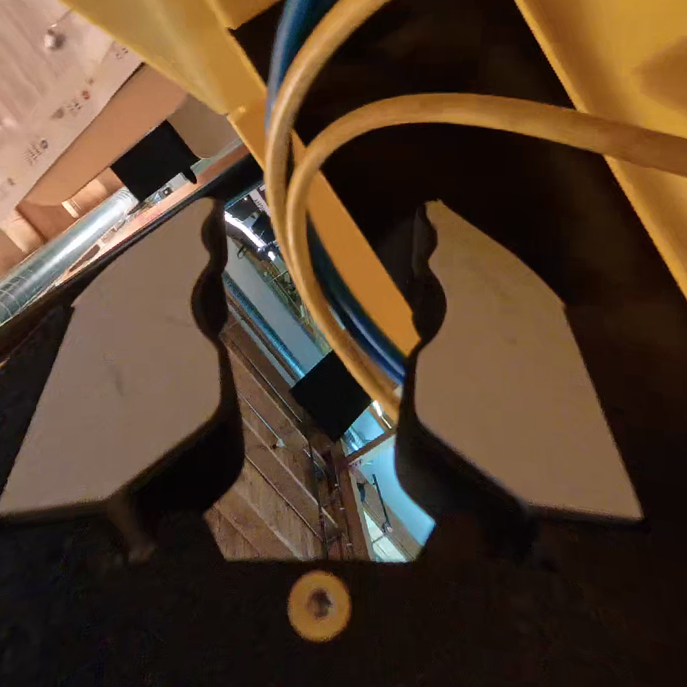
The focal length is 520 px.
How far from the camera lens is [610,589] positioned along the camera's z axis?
61 millimetres

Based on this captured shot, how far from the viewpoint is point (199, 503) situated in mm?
75

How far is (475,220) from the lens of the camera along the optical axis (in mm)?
156

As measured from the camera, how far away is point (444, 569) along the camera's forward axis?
0.058 meters

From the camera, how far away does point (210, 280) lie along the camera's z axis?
3.79 inches

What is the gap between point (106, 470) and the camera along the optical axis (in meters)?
0.068

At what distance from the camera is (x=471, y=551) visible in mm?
62

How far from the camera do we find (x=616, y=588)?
6.1 cm

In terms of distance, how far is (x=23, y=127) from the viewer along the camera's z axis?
0.357 m
